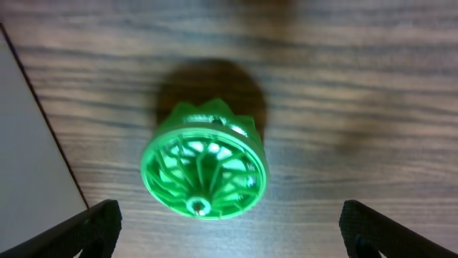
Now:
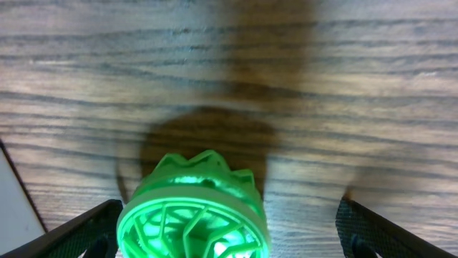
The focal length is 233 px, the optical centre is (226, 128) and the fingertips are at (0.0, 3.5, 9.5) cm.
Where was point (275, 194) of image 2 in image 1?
[273, 139]
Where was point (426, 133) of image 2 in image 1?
[403, 80]
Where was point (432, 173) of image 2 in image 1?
[409, 118]
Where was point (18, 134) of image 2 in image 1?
[50, 87]
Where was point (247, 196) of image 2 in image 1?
[249, 134]
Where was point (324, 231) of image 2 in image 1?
[317, 174]
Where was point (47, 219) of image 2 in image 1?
[75, 167]
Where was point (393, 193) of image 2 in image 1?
[376, 137]
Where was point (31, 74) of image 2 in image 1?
[61, 30]
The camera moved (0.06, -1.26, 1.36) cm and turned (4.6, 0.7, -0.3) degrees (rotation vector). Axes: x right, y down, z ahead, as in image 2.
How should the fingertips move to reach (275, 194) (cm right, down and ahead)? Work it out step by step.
Same point in image 1: (273, 139)
Lens distortion: small
Corrected for the turn = (273, 139) rotated by (-4.6, -0.7, 0.3) degrees = (270, 158)
Parallax in y = 158 - 194 = -36 px
Pixels from centre = 158 - 128 = 30 px
Depth = (focal length · move down - pixels from centre · move ahead) / parallax = (233 · (-1.26) - 30 · 1.36) / (-36) = (-293.58 - 40.8) / (-36) = -334.38 / (-36) = 9.3 cm
Right of the camera = (x - centre x) · depth / focal length = (275 - 226) · 9.3 / 233 = 2.0 cm
Down from the camera = (y - centre y) · depth / focal length = (194 - 128) · 9.3 / 233 = 2.6 cm
Offset = (right, down, depth) - fingertips = (2.0, 2.6, 9.3) - (0.0, 3.5, 9.5) = (2.0, -0.9, -0.2) cm
Between the fingers? yes
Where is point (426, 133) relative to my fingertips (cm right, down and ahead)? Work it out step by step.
Same point in image 1: (403, 80)
Lens distortion: small
Corrected for the turn = (403, 80) rotated by (-4.6, -0.7, 0.3) degrees = (397, 100)
Parallax in y = 100 - 133 = -33 px
Pixels from centre = 100 - 128 = -28 px
Depth = (focal length · move down - pixels from centre · move ahead) / parallax = (233 · (-1.26) - (-28) · 1.36) / (-33) = (-293.58 - (-38.08)) / (-33) = -255.5 / (-33) = 7.7 cm
Right of the camera = (x - centre x) · depth / focal length = (426 - 226) · 7.7 / 233 = 6.6 cm
Down from the camera = (y - centre y) · depth / focal length = (133 - 128) · 7.7 / 233 = 0.2 cm
Offset = (right, down, depth) - fingertips = (6.6, 0.2, 7.7) - (0.0, 3.5, 9.5) = (6.6, -3.3, -1.8) cm
Between the fingers? no
